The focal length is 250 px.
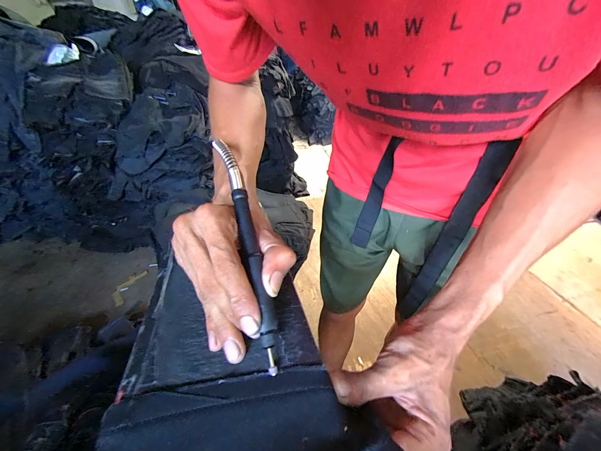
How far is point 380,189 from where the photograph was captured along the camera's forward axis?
0.403 metres

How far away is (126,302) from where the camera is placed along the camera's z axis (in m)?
1.240

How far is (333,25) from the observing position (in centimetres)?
19.5

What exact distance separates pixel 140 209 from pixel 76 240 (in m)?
0.526

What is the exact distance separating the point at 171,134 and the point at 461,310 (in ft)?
4.077

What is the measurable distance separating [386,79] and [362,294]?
0.489m

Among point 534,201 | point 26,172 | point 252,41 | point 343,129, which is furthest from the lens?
point 26,172

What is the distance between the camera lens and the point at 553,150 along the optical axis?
221 millimetres

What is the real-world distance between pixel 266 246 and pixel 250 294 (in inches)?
1.77

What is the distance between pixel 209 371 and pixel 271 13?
0.949ft

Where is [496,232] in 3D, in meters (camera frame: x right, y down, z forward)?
(0.178, 0.006, 0.229)

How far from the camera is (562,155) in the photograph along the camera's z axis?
215mm

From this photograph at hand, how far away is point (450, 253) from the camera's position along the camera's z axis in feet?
1.393

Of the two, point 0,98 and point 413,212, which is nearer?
point 413,212

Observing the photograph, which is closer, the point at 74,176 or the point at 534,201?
the point at 534,201

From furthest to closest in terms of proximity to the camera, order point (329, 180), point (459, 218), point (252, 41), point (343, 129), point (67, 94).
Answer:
point (67, 94) > point (329, 180) > point (343, 129) > point (459, 218) > point (252, 41)

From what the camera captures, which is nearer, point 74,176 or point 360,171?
point 360,171

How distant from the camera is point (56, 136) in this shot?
112.5 cm

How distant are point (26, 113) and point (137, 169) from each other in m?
0.533

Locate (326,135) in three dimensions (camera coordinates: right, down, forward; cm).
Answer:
(27.4, -95.4, 267.6)

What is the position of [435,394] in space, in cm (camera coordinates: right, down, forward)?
(10.1, 12.7, 19.0)

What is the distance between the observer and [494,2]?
0.148 meters

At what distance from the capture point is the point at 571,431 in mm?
477
